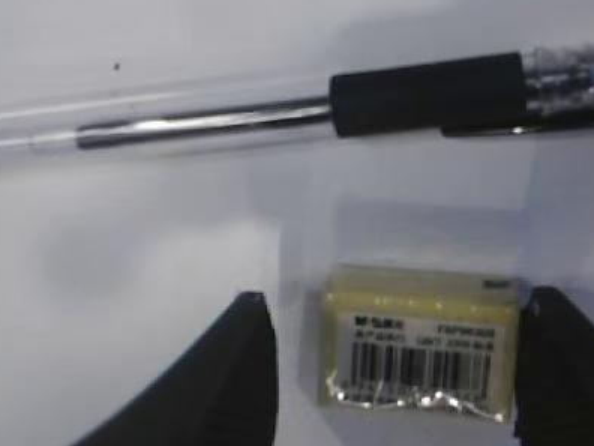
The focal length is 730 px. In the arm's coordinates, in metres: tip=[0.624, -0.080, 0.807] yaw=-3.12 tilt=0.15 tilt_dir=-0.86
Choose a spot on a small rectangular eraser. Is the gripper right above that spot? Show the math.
Small rectangular eraser: pixel (419, 343)
Where the gripper would land: (392, 310)
Gap right in the image: about 0.004 m
Gap up in the image: about -0.003 m
Image right, in the arm's axes = (cos(yaw), sin(yaw)) = (cos(-3.12), sin(-3.12)) = (-1.000, -0.022)
Image up, in the arm's axes = (-sin(yaw), cos(yaw)) = (0.022, -1.000)
Move = gap right * image right + gap up * image up = 0.004 * (-1.000, -0.022) + (-0.003) * (0.022, -1.000) = (-0.004, 0.003) m
New position = tip + move = (0.624, -0.080) + (-0.004, 0.003) = (0.620, -0.077) m
Distance to move = sqrt((-0.004)^2 + 0.003^2) = 0.005 m
Lined up (within 0.02 m)? 0.005 < 0.02, so yes
